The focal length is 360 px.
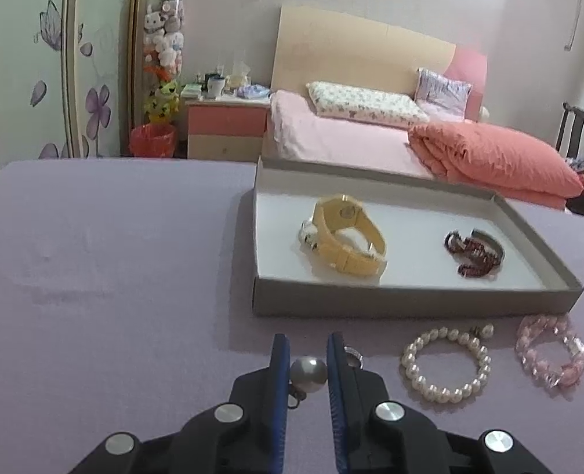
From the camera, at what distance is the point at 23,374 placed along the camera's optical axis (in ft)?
0.561

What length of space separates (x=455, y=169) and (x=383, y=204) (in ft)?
3.360

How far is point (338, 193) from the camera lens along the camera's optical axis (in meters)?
0.415

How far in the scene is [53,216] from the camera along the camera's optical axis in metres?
0.315

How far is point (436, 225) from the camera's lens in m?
0.396

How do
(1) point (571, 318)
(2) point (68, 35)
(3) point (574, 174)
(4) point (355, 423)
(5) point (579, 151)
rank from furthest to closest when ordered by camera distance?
(5) point (579, 151)
(3) point (574, 174)
(2) point (68, 35)
(1) point (571, 318)
(4) point (355, 423)

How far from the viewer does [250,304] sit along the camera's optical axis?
257 millimetres

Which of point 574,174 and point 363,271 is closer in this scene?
point 363,271

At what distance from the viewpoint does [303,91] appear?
82.70 inches

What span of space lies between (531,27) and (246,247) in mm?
2996

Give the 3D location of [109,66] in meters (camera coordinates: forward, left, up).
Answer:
(1.553, 0.965, 0.908)

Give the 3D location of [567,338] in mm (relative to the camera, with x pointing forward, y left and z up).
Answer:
(258, -266, -94)

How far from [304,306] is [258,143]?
183.5cm

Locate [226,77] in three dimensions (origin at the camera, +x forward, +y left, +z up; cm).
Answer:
(197.5, 39.9, 96.0)

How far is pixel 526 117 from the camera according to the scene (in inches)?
93.59

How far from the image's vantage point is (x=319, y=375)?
116mm

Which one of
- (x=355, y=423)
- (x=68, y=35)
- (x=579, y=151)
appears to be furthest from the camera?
(x=579, y=151)

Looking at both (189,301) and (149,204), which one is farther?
(149,204)

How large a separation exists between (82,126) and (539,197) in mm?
2010

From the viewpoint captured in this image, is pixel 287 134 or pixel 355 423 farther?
pixel 287 134

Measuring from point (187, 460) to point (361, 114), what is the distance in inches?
75.04

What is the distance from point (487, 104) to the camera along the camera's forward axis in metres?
2.301

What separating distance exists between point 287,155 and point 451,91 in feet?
4.604
